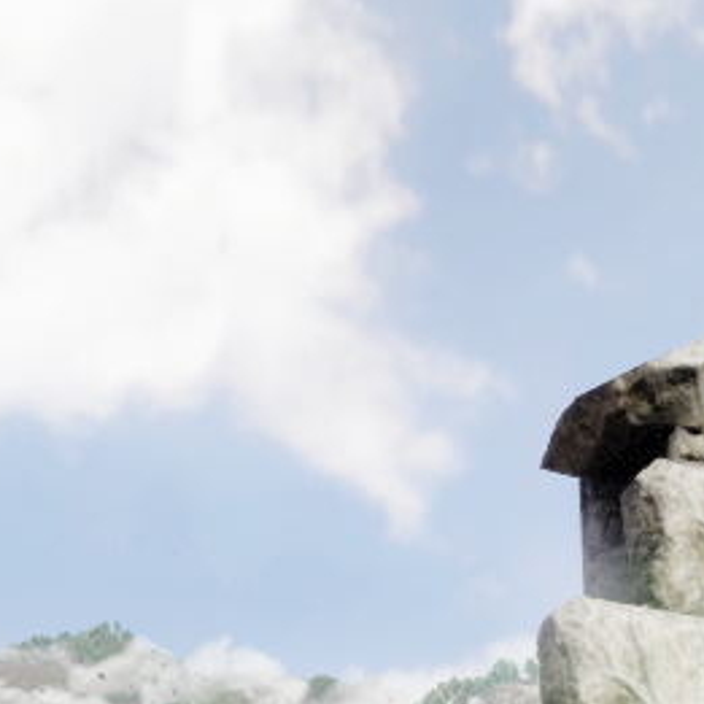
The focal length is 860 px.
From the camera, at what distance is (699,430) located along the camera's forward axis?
2.13m

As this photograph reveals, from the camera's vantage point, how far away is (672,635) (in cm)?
162

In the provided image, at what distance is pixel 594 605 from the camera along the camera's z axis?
5.17 ft

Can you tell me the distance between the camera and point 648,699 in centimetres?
149

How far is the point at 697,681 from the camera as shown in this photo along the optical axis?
5.17ft
